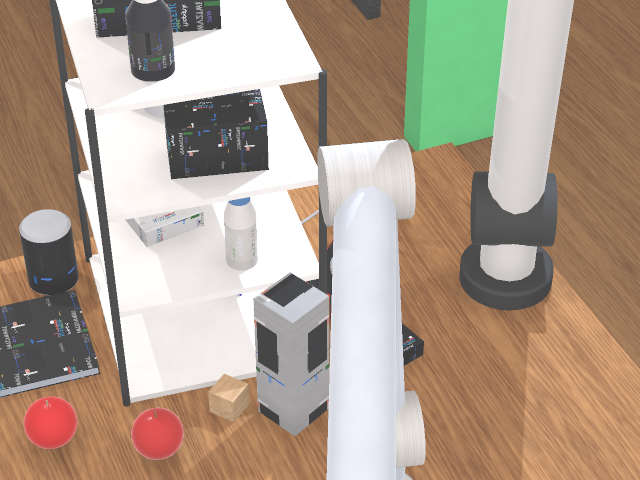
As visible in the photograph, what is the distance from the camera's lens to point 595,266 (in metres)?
3.384

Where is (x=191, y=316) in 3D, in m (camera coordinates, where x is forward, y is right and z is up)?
(2.109, -0.185, -0.110)

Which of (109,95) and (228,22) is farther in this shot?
(228,22)

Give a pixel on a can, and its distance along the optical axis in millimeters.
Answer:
(49, 251), 2098 millimeters

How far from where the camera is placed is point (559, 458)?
1915 mm

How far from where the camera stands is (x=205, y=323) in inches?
82.60

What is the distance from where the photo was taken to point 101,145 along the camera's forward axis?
6.203 ft

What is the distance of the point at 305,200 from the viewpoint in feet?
7.631

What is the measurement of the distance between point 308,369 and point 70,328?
393mm

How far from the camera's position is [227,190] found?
5.967 feet

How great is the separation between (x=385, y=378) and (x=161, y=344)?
0.650 meters

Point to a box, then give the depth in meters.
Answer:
[217,135], 1.803 meters

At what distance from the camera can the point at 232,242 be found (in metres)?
1.916

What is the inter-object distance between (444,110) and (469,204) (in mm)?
1354

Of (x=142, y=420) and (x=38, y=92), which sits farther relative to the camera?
(x=38, y=92)

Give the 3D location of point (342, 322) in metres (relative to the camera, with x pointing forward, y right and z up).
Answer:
(1.518, 0.023, -0.086)

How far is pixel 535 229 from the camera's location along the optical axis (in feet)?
6.717

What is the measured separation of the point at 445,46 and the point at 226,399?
1.765 meters

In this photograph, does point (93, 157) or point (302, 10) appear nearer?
point (93, 157)
